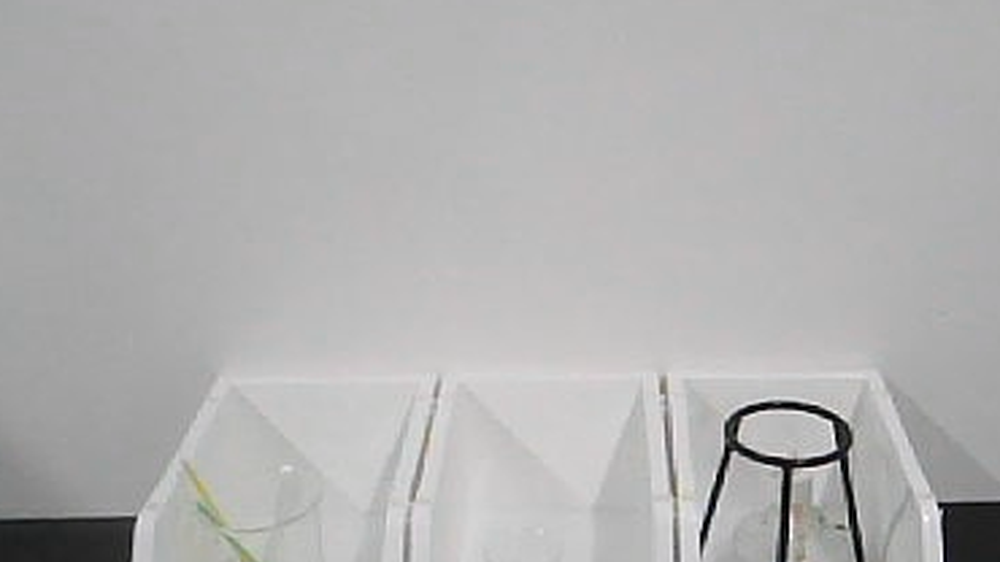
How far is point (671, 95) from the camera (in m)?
0.871
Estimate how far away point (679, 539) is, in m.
0.782
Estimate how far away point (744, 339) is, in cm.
94.2
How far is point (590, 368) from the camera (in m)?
0.947
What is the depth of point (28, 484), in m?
0.982
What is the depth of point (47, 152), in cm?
88.1
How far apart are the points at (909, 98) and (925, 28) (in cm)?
4.6
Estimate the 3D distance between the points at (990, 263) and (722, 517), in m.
0.262
